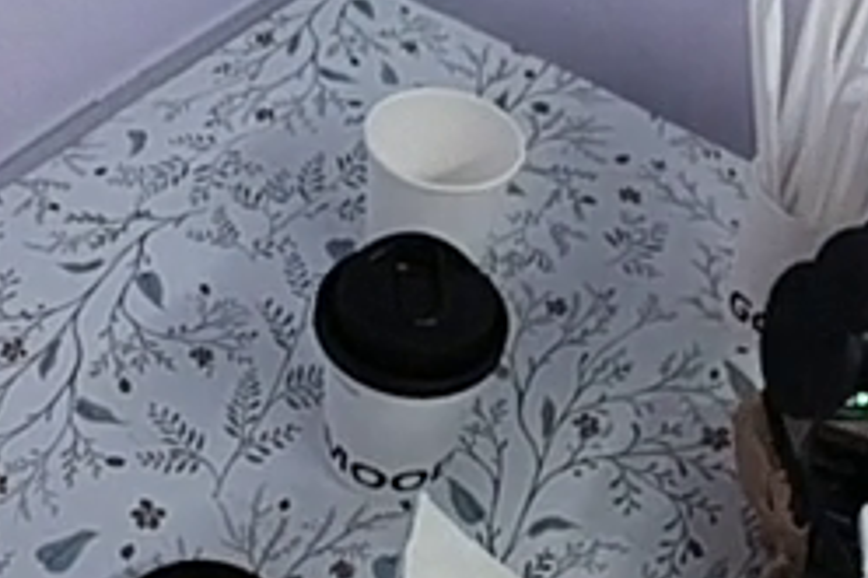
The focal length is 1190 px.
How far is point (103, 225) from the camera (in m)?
0.688
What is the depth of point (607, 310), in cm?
72.9
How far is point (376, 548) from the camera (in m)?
0.570
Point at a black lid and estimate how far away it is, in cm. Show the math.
Pixel: (411, 317)
Edge pixels: (316, 317), (505, 317)
Size in pixels = 505 - 316 = 189 px
Physical size ≈ 8.5 cm
Distance = focal length × physical size / size in pixels = 1190 × 8.5 / 189 = 53.5 cm
